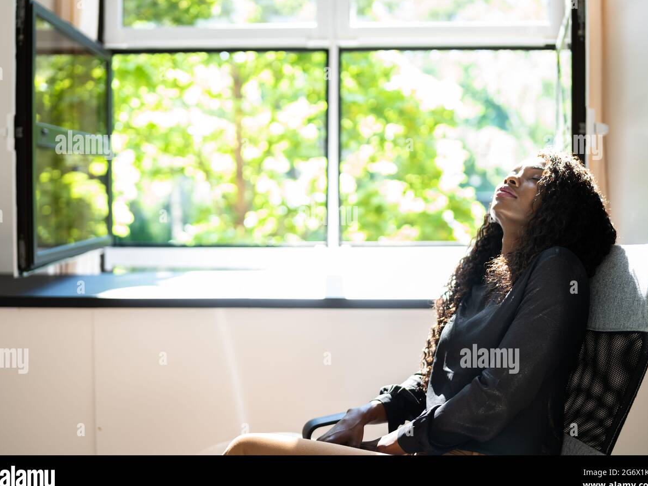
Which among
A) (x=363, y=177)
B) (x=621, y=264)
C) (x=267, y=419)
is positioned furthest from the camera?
(x=363, y=177)

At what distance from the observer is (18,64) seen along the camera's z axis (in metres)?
2.17

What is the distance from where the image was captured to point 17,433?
227 centimetres

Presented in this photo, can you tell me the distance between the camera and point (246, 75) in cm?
433

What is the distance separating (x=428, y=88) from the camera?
449 centimetres

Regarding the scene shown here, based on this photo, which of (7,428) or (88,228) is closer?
(7,428)

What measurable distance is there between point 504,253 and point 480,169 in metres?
3.14

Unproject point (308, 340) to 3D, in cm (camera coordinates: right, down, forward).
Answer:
(-5, 35, 220)

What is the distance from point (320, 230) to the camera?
3.04m

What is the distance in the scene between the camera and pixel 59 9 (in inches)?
109

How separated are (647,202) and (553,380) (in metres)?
1.20

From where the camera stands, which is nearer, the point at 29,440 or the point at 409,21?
the point at 29,440

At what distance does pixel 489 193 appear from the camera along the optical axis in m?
4.58

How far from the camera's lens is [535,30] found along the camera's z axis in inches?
111

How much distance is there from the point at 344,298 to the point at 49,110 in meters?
1.41

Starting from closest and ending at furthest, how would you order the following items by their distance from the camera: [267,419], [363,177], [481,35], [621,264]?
[621,264] < [267,419] < [481,35] < [363,177]

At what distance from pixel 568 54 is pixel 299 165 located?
97.1 inches

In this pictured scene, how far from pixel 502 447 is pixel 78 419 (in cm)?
159

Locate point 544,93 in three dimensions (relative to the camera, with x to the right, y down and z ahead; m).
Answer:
(1.23, -0.84, 3.44)

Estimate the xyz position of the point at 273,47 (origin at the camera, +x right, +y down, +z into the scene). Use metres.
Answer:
(-0.24, -0.92, 2.91)

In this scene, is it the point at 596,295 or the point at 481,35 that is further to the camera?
the point at 481,35

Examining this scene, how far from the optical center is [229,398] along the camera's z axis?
2.22 metres

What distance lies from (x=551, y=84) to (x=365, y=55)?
5.21ft
